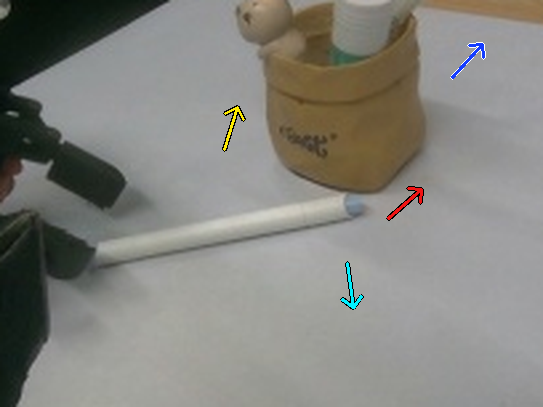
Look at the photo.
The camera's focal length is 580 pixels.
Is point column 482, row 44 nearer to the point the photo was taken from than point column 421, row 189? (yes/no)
no
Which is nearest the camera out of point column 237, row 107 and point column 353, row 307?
point column 353, row 307
